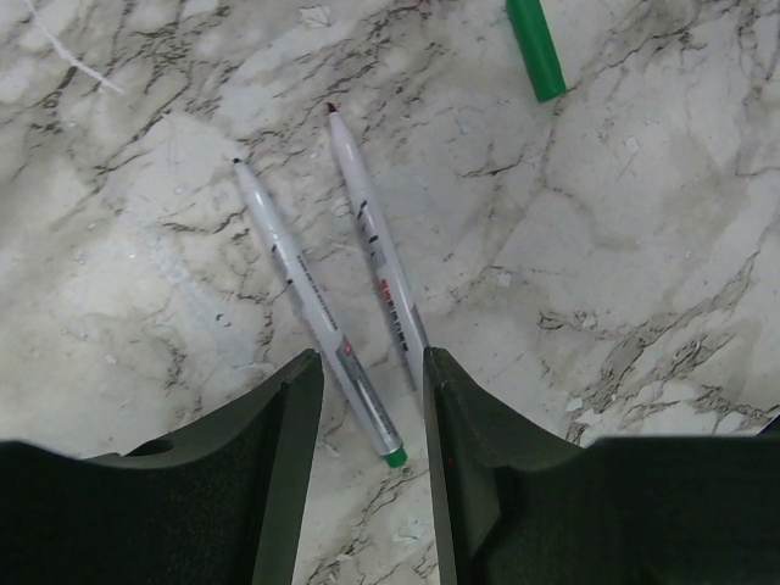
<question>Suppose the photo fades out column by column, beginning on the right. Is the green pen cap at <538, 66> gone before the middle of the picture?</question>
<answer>yes</answer>
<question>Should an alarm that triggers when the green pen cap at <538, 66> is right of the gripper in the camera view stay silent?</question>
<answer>no</answer>
